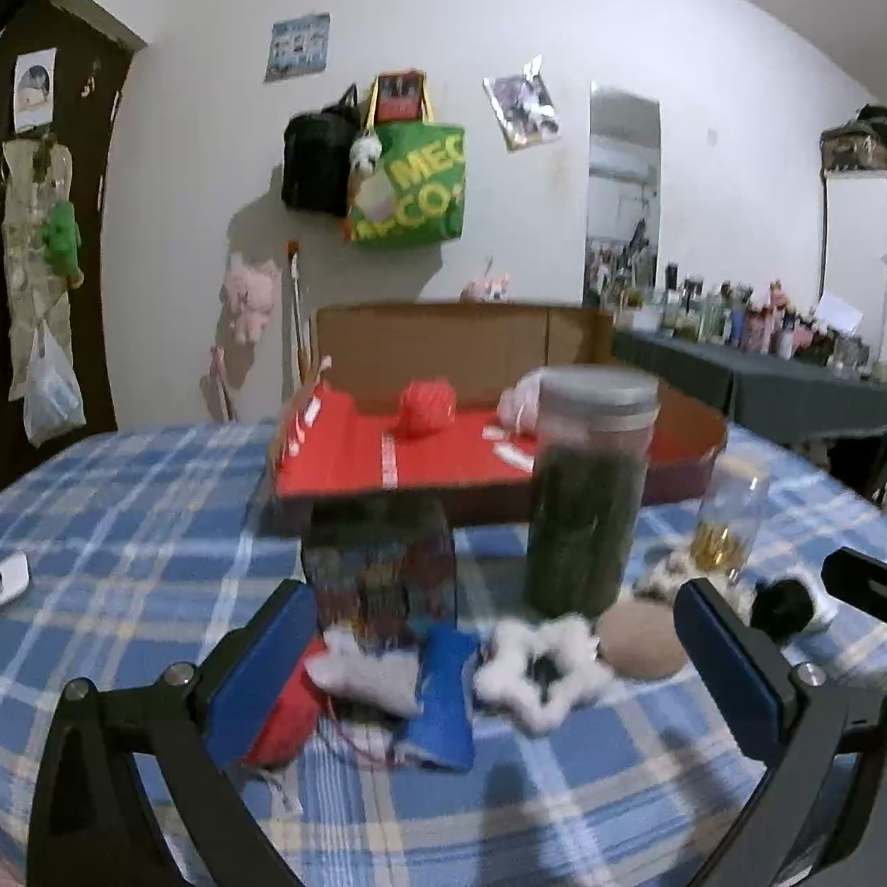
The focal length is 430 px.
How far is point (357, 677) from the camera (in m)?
0.148
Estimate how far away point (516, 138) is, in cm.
113.4
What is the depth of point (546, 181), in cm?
121.8
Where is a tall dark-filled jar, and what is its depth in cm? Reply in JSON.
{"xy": [597, 416], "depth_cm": 17.8}
